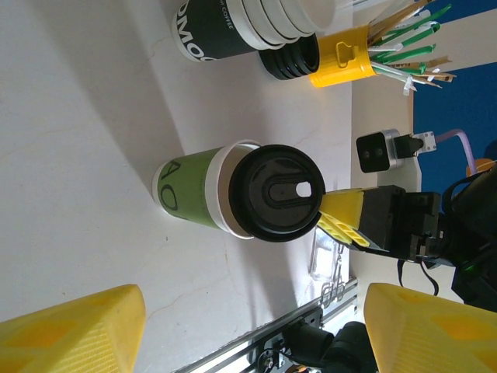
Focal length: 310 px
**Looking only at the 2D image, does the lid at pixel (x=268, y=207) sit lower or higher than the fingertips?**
higher

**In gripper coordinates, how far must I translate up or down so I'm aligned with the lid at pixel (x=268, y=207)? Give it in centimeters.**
down: 5.6

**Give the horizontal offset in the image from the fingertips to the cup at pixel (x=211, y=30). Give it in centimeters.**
left: 4.0

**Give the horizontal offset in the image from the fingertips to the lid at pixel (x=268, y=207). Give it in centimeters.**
right: 1.4

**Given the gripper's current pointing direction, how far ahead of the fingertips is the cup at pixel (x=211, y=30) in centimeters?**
26.8

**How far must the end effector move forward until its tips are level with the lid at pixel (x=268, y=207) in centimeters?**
15.6

